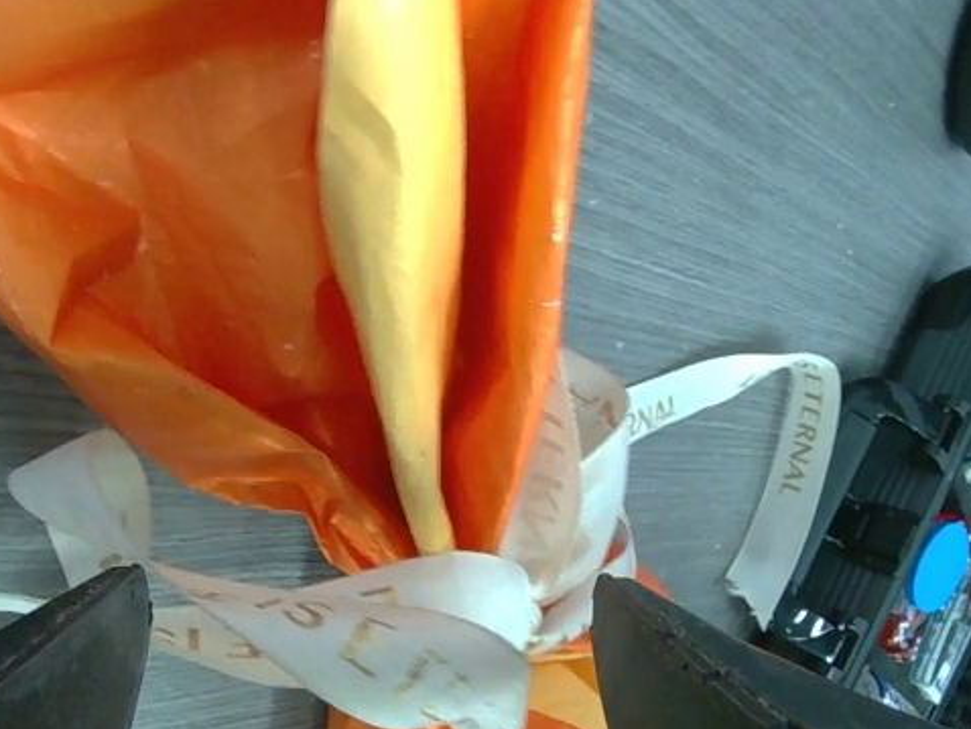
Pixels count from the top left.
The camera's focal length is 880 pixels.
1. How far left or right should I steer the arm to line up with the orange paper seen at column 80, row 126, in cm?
4.4 cm to the left.
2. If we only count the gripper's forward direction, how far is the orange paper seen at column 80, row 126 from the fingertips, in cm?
~4.9 cm.
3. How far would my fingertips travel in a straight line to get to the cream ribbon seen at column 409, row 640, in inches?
~0.5 in.
